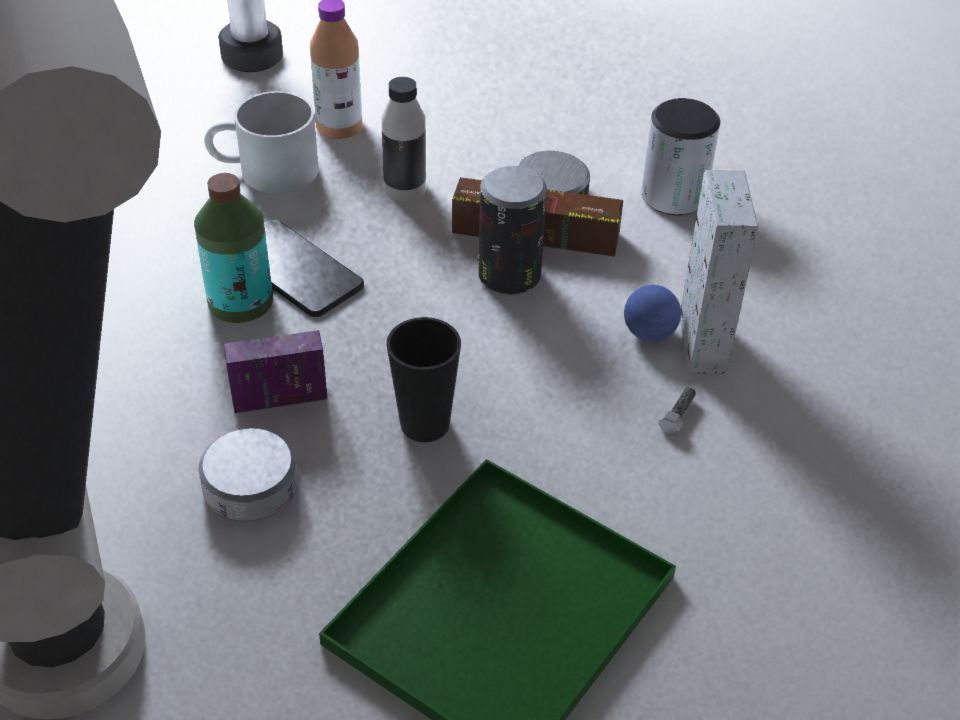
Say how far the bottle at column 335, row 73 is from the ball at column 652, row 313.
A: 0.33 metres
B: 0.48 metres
B
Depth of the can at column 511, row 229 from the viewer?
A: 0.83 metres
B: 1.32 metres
B
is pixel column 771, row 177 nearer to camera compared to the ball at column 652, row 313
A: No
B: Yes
A
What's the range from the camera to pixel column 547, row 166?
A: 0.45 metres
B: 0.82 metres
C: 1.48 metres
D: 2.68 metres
C
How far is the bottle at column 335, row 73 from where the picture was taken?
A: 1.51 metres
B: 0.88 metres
A
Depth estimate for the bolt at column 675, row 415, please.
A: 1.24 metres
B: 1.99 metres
A
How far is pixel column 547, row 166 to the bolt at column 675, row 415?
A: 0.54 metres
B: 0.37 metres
B
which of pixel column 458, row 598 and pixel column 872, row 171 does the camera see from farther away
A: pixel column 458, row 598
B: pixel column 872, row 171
B
